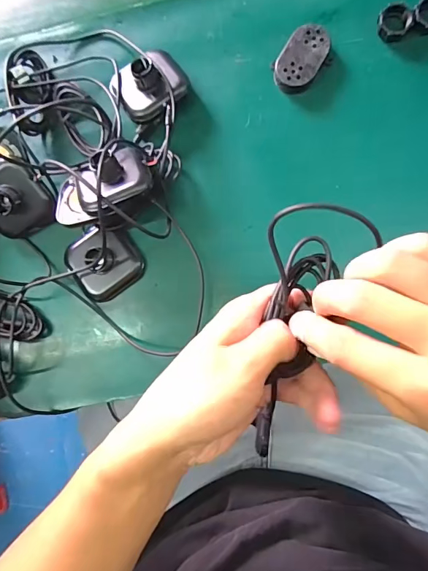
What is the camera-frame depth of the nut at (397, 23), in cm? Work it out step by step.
Edge pixels: (393, 3), (393, 43)
Physical size across the view ~ 3.2 cm
Size in the image = 43 - 3 = 40 px
Focal length ~ 410 px
Distance from the camera = focal length * physical size / size in the image = 410 * 3.2 / 40 = 32.8 cm
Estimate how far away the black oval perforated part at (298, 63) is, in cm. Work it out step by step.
Edge pixels: (325, 29), (278, 87)
Physical size across the view ~ 6.3 cm
Size in the image = sqrt((325 - 278)**2 + (87 - 29)**2) = 75 px
Distance from the camera = focal length * physical size / size in the image = 410 * 6.3 / 75 = 34.4 cm
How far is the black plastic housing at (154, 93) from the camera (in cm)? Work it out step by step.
Edge pixels: (123, 107), (179, 66)
Physical size across the view ~ 5.9 cm
Size in the image = sqrt((179 - 123)**2 + (107 - 66)**2) = 69 px
Distance from the camera = focal length * physical size / size in the image = 410 * 5.9 / 69 = 35.1 cm
